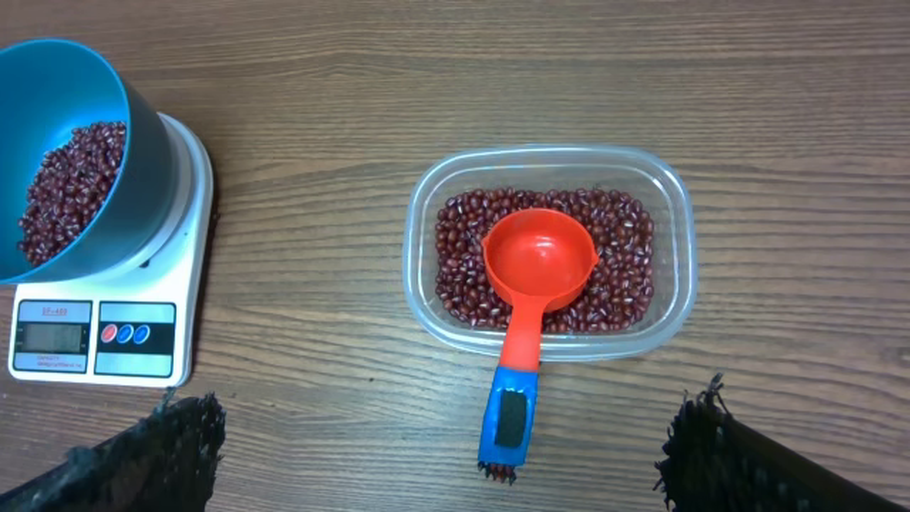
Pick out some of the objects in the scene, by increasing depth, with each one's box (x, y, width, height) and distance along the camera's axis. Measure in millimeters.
1. clear plastic container: [402, 145, 295, 216], 267 mm
2. red and blue scoop: [478, 209, 121, 275], 293 mm
3. blue bowl: [0, 40, 178, 244], 342 mm
4. white digital kitchen scale: [9, 114, 204, 273], 350 mm

